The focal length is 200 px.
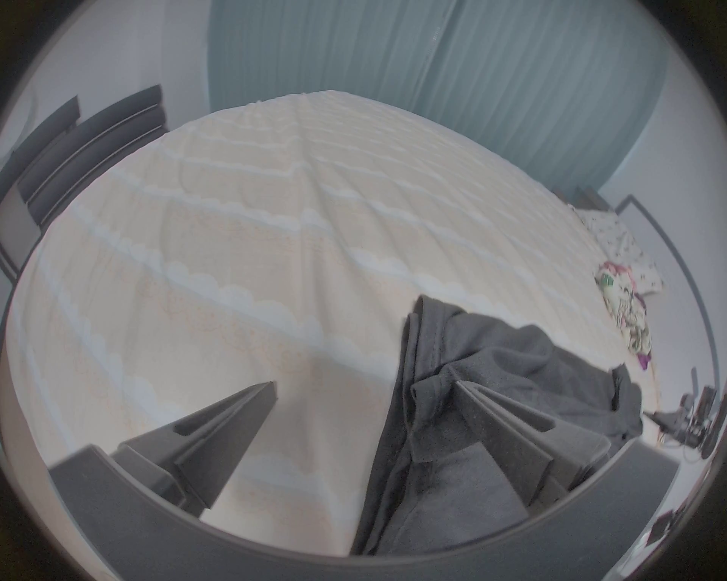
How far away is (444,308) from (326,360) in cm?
8.4

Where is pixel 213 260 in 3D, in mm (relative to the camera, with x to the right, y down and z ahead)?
(-107, -21, 119)

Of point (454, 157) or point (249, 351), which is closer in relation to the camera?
point (249, 351)

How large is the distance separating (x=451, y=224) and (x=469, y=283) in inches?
3.32

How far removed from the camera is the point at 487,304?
161 millimetres

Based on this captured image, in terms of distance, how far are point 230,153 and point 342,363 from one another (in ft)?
1.01

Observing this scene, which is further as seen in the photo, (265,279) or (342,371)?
(265,279)

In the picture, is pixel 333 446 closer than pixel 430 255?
Yes

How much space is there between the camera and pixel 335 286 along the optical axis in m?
0.12

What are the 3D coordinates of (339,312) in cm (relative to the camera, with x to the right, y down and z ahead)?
(-1.4, 1.3, 11.5)

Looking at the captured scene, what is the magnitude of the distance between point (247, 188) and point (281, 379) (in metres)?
0.19

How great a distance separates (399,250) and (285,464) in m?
0.17

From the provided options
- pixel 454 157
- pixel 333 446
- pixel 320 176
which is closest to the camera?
pixel 333 446

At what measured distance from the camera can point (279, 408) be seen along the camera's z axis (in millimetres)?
86

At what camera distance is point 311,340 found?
0.349 ft

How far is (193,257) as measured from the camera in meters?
0.12

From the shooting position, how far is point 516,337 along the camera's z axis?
129 mm

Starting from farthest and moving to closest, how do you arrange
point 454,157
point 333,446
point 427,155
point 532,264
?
point 454,157 → point 427,155 → point 532,264 → point 333,446

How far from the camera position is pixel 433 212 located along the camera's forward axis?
216 mm

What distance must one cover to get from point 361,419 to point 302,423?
30 millimetres

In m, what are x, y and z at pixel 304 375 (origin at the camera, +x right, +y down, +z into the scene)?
(-0.031, 0.045, 0.097)

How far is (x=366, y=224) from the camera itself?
0.17 m

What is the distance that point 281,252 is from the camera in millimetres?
136
